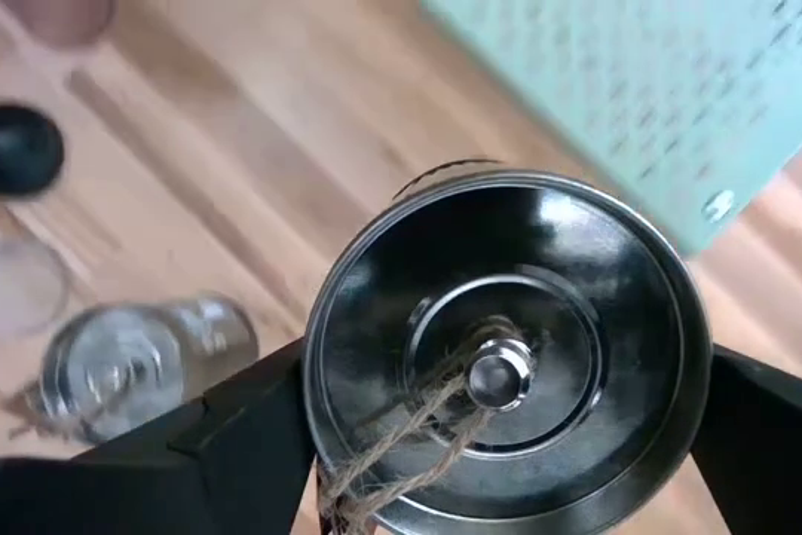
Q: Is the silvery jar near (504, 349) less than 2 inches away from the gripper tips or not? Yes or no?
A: Yes
